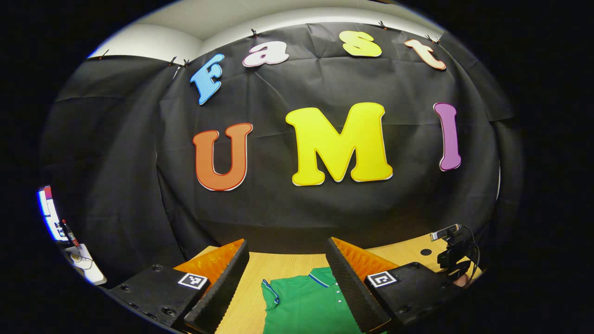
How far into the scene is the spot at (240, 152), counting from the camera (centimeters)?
Somewhere near 46.6 centimeters.

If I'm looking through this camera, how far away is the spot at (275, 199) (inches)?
Maybe 18.1 inches.

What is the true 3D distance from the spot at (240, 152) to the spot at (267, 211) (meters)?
~0.240 meters

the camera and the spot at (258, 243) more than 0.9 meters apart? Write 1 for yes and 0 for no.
0

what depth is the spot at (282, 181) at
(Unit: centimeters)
45.2 centimeters.

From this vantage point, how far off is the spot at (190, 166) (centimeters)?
50.0 centimeters.

